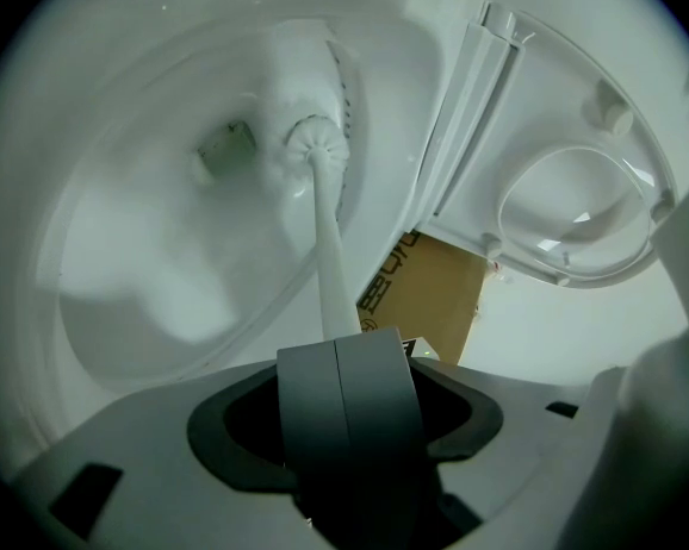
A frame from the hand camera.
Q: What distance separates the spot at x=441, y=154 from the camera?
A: 0.186 m
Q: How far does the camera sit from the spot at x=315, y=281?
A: 0.273 m
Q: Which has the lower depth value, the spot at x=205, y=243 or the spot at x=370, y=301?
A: The spot at x=205, y=243
